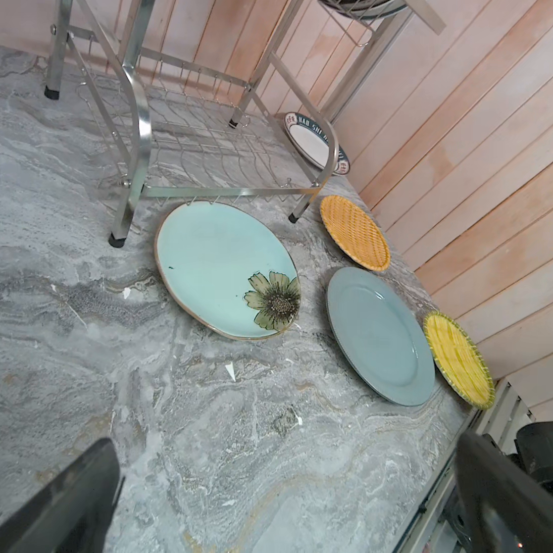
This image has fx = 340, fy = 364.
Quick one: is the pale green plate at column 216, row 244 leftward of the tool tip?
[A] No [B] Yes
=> B
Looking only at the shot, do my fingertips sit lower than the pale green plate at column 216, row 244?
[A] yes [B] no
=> A
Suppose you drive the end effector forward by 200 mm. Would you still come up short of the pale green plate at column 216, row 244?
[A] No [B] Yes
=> B
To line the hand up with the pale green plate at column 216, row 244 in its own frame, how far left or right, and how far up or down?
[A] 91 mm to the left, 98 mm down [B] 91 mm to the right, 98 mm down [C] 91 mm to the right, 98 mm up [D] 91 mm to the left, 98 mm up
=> A
